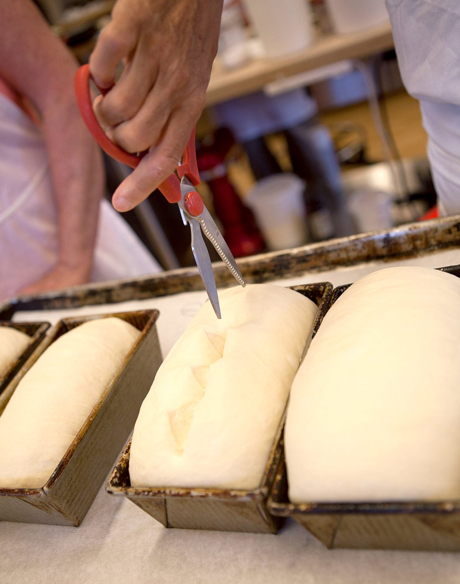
(1) Length of the red-handled scissors (longest side)? Use mm.
Solution: 202
(2) Determine the physical width of the metal loaf pan at (215, 499). Use mm.
Solution: 113
(3) Could you work out the distance between the loaf of dough in pan at (222, 392) and the red-handled scissors at (169, 191)? Use mm.
Solution: 159
(4) I'm about to grab the loaf of dough in pan at (222, 392). How wide is it? Use mm.
Solution: 90
